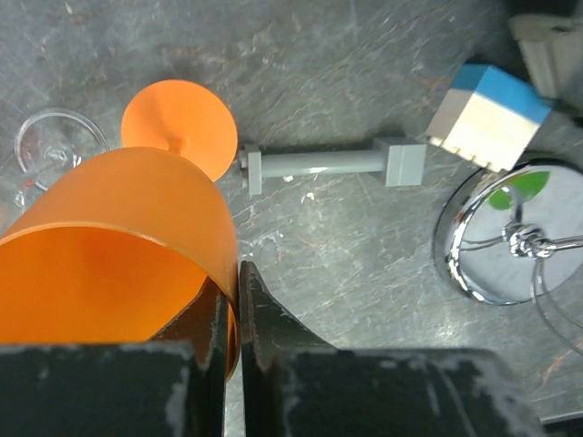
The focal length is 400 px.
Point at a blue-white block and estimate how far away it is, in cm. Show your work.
Position in the image: (494, 111)
Opposite edges: (446, 95), (529, 141)
Apparent size = √((529 − 446)² + (141 − 95)²) = 95 px
Actual size ≈ 7.0 cm
Distance = focal length × actual size ÷ apparent size = 400 × 7.0 ÷ 95 = 29.5 cm
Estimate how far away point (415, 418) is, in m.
0.030
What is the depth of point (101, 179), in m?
0.121
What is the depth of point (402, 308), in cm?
38.4
